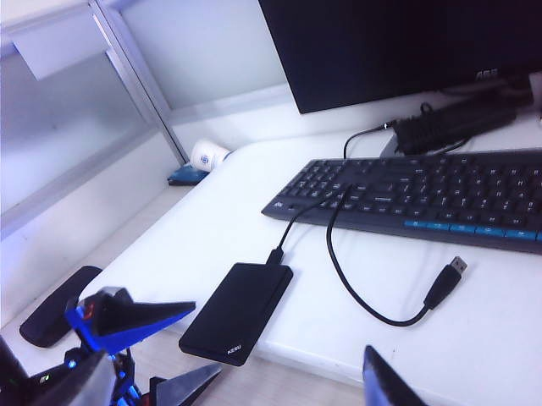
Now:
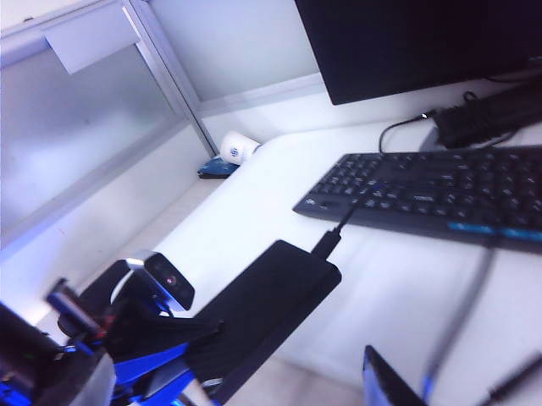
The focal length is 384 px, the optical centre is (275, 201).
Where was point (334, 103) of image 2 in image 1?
[301, 112]
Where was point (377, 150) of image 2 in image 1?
[342, 157]
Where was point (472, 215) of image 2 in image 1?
[426, 213]
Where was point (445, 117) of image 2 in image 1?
[404, 126]
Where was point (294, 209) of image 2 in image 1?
[262, 211]
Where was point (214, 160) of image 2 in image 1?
[184, 167]
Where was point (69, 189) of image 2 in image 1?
[33, 195]
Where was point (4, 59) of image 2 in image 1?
out of view
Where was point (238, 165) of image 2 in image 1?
[208, 172]
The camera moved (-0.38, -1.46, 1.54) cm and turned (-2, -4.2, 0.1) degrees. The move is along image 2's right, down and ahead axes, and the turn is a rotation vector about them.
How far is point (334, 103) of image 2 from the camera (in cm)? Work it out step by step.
Match in image 1: (301, 112)
Lens distortion: small
With the camera's turn undone = (301, 112) rotated by (2, 4.2, -0.1) degrees = (330, 97)
Disparity in y = 97 − 103 = -6 px, too small to triangulate
Depth ≈ 60.3 cm
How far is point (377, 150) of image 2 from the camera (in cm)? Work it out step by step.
Match in image 1: (342, 157)
Lens distortion: small
With the camera's turn undone = (342, 157) rotated by (2, 4.2, -0.1) degrees = (372, 142)
Disparity in y = 142 − 150 = -8 px, too small to triangulate
Depth ≈ 58.9 cm
